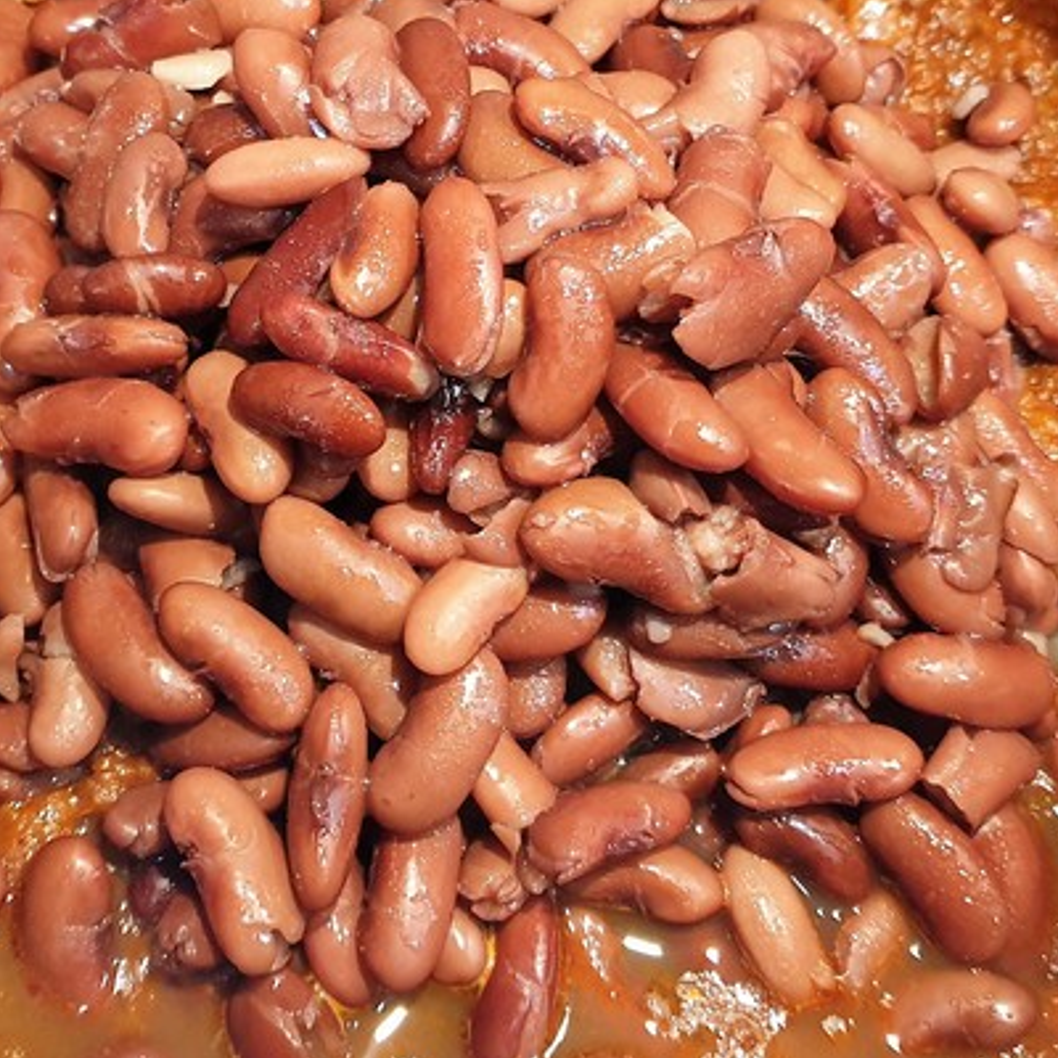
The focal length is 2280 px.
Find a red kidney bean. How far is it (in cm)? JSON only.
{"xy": [326, 797], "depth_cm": 18.9}
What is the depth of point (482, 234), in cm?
19.1
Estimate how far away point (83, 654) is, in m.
0.198
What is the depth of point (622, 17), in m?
0.227
